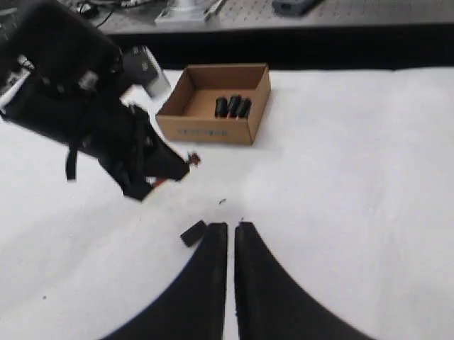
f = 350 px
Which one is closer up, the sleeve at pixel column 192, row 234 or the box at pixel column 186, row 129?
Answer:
The sleeve
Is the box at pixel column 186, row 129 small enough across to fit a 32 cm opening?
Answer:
Yes
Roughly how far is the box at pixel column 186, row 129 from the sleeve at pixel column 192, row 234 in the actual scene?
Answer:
About 17.3 cm
